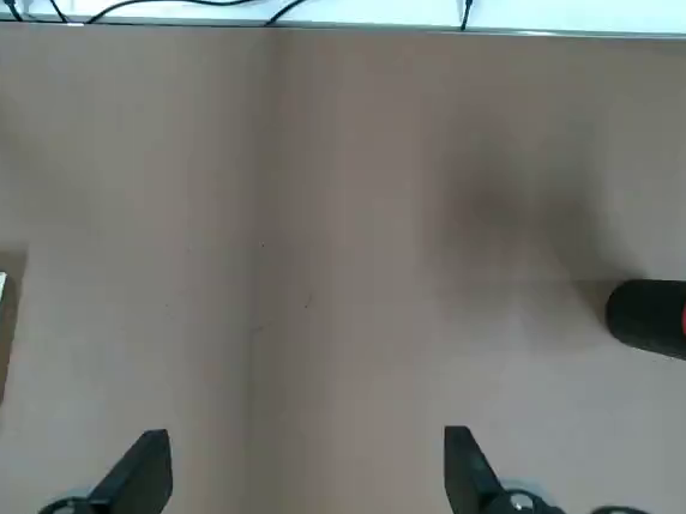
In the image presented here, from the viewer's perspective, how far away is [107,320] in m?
0.628

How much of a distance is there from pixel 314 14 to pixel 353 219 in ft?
0.957

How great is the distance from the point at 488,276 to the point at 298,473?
0.378m

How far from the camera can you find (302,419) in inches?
24.79

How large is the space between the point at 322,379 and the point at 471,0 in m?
0.564

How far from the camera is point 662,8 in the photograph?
0.660 metres

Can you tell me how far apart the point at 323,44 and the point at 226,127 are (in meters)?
0.177

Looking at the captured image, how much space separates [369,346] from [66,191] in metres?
0.469

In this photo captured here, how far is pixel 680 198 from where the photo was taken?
25.58 inches

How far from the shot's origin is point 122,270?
2.068ft

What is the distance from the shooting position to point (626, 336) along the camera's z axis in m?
0.598

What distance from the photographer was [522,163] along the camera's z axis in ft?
2.122

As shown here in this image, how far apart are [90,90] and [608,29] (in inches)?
28.60

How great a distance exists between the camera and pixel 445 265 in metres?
0.640

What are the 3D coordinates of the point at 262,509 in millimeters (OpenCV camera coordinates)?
(-111, 348, 625)

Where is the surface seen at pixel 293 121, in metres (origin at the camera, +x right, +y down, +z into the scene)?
(-0.068, -0.186, 0.642)

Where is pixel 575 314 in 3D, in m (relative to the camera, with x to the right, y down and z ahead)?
(0.321, 0.080, 0.642)

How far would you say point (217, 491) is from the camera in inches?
24.56
